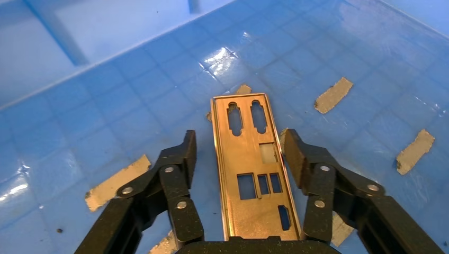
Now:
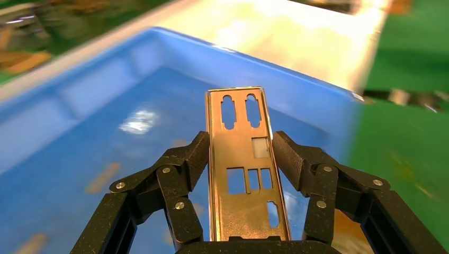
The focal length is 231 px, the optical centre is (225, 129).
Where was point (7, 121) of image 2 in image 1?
out of view
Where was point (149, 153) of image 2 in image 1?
[299, 87]
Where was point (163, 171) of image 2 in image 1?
on the gripper
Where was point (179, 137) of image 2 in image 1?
[347, 75]
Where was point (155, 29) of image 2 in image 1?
out of view
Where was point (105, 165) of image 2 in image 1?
[234, 87]
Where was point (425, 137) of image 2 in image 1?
out of view
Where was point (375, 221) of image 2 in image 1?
on the gripper
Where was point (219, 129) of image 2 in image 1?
moved
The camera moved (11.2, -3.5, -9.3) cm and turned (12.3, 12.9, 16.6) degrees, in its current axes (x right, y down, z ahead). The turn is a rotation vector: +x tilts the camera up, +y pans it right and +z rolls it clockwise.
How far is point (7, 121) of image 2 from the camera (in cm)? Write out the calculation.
In image 1: out of view, so can't triangulate
Depth by eye ≈ 28.7 cm
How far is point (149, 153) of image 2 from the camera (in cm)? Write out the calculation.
In image 1: (299, 87)
Lens distortion: small
Corrected for the turn = (299, 87) rotated by (-12.3, -12.9, -16.6) degrees = (237, 126)
Parallax in x = 237 - 149 = 88 px
Pixels from centre = 237 - 225 = 12 px
Depth = (focal length * move right - pixels from centre * move ahead) / parallax = (231 * 11.2 - 12 * (-9.3)) / 88 = (2587.2 - (-111.6)) / 88 = 2698.8 / 88 = 30.7 cm
